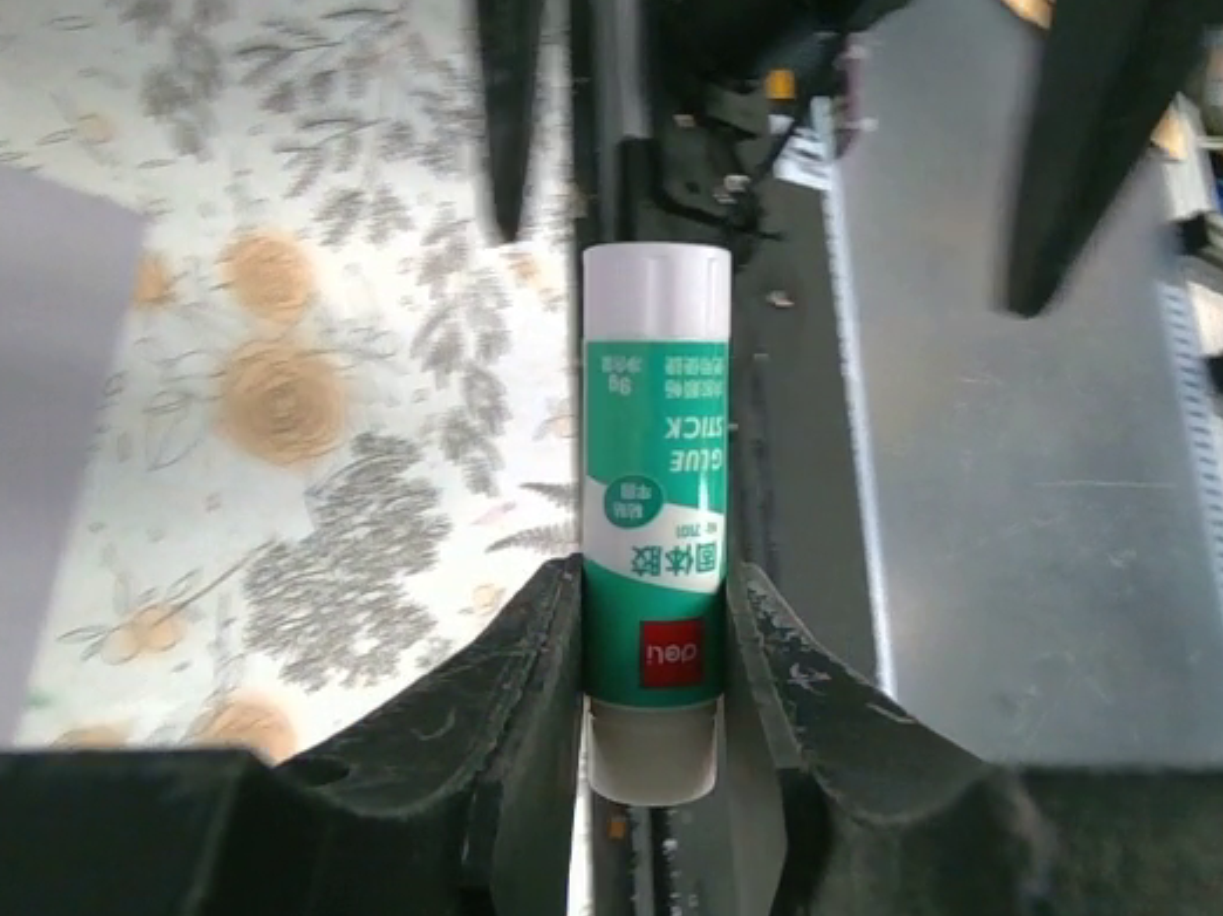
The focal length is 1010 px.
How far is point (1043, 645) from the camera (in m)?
0.525
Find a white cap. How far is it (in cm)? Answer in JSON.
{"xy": [652, 746], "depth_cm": 13.1}
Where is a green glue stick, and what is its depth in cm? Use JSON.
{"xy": [659, 284], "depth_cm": 12.7}
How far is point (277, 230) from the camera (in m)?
0.329
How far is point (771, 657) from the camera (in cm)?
10.4
